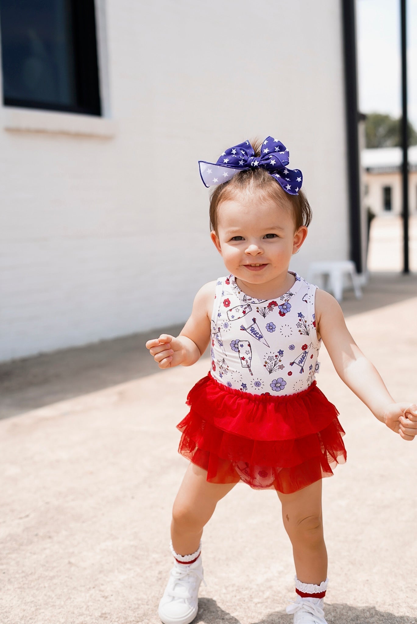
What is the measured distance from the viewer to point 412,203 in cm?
3691

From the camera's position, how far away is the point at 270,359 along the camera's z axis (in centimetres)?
168

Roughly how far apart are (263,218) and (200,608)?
1.16 metres

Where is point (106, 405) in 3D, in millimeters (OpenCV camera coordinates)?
(-623, 572, 3771)

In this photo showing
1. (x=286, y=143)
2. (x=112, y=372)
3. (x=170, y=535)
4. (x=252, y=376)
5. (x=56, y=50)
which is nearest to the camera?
(x=252, y=376)

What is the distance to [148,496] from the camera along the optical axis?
254 centimetres

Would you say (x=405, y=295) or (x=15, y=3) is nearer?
(x=15, y=3)

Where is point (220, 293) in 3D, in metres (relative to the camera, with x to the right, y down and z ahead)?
(0.04, -0.05, 1.78)

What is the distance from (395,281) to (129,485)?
833 centimetres

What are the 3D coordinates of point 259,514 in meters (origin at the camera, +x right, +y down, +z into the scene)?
(0.20, 0.78, 2.38)

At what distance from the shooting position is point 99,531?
89.6 inches

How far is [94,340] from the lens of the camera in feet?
18.7

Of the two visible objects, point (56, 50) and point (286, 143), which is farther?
point (286, 143)

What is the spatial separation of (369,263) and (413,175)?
2460 cm

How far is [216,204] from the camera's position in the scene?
169cm

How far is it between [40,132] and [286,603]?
4.33 metres

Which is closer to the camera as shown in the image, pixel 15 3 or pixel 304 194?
pixel 304 194

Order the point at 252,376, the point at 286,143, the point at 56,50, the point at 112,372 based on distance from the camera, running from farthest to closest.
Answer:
the point at 286,143
the point at 56,50
the point at 112,372
the point at 252,376

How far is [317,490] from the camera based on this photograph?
65.5 inches

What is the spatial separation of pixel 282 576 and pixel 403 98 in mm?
10656

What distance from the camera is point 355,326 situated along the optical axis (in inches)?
241

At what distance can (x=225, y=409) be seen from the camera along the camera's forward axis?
1.69 meters

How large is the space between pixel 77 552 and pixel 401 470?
1.43 m
